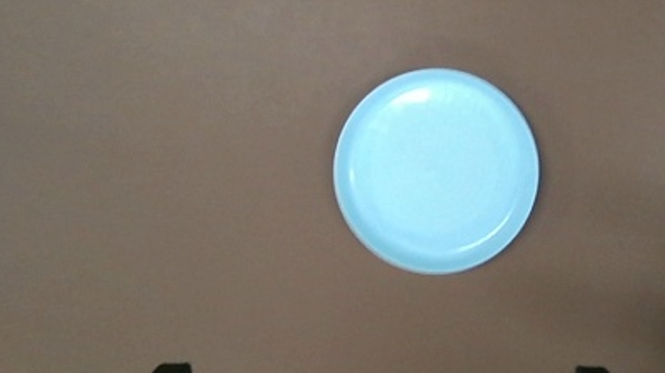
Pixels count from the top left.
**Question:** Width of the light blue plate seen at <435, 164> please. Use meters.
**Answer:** 0.185 m

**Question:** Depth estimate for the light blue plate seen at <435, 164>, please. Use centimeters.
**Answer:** 59.7 cm

